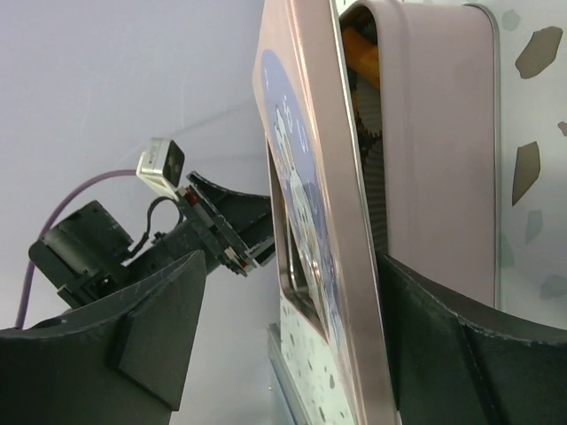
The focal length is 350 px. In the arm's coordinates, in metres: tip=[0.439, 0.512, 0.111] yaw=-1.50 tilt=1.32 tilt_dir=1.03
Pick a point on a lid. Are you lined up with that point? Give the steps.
Lid: pixel (299, 71)
Spot straight below the gripper: (464, 237)
Gap right in the image ~ 0.033 m, ignoring height (the point only appears left of the landing spot because of the viewpoint)
Gap up in the image ~ 0.071 m
Image right, in the arm's axes = (cos(yaw), sin(yaw)) = (cos(-1.50), sin(-1.50)) = (0.071, -0.997)
Image up, in the arm's axes = (-sin(yaw), cos(yaw)) = (0.997, 0.071)
Move = gap right * image right + gap up * image up = 0.033 * (0.071, -0.997) + 0.071 * (0.997, 0.071) = (0.073, -0.028) m
Goal = tip + move = (0.439, 0.512) + (0.073, -0.028) = (0.512, 0.484) m
Length of the move = sqrt(0.073**2 + (-0.028)**2) = 0.078 m
Lined up (within 0.02 m)? 0.078 >= 0.02, so no
